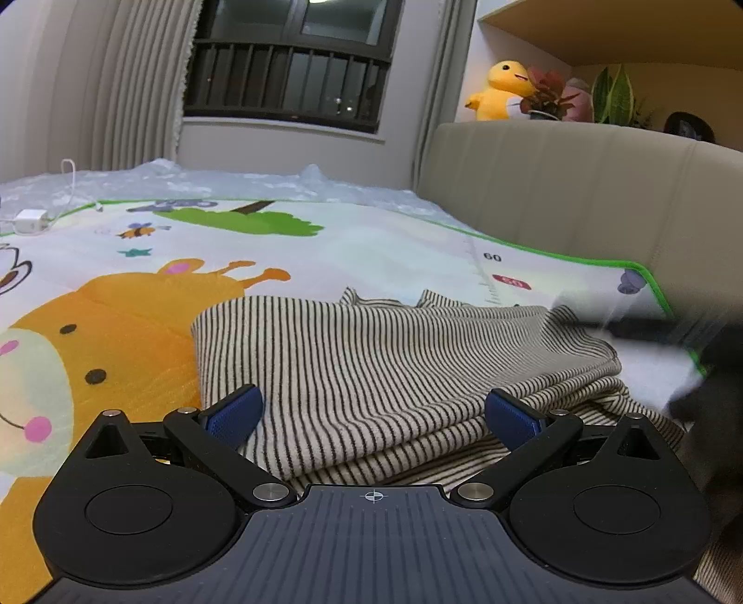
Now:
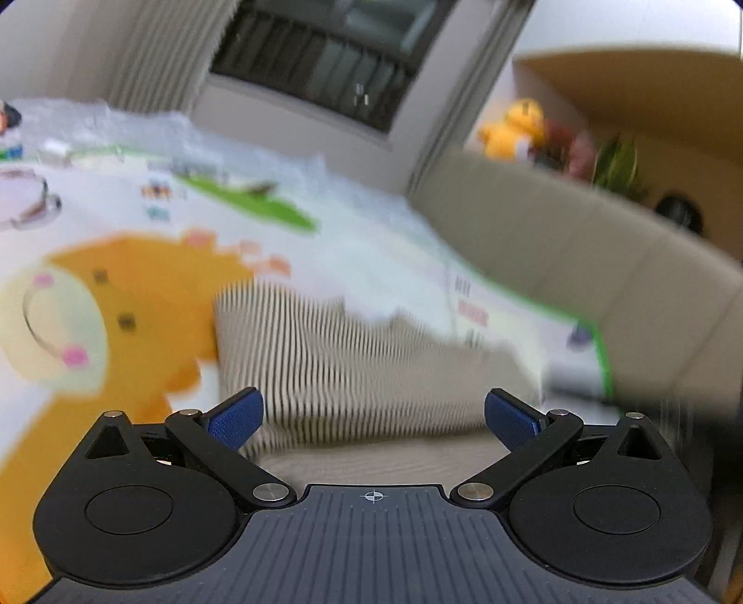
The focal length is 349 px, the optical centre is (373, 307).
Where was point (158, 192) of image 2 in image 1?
[139, 234]
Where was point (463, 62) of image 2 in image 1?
[431, 41]
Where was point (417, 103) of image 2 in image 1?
[397, 93]
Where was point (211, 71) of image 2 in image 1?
[185, 112]
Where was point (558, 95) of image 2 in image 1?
[534, 47]
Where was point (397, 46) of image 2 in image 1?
[363, 43]
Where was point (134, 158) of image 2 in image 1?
[115, 208]
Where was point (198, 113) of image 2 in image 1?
[181, 156]
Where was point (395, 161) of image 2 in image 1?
[392, 156]
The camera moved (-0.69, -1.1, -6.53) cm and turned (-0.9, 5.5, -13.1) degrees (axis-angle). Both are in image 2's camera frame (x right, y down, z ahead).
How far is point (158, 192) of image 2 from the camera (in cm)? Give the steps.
Match in image 1: (139, 234)
Lens distortion: too large to triangulate
Depth by eye ≈ 41.8 cm
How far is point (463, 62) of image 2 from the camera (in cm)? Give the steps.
Match in image 1: (431, 41)
Lens distortion: too large to triangulate
Depth by eye ≈ 179.1 cm
